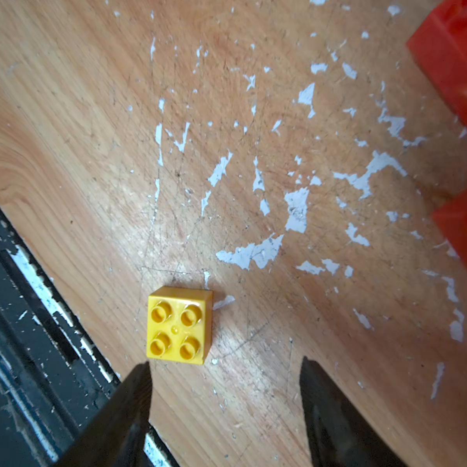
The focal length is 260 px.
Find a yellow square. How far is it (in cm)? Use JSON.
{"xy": [178, 341], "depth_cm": 13.8}
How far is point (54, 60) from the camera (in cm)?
16.9
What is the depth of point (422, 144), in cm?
13.6
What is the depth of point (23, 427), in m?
0.179
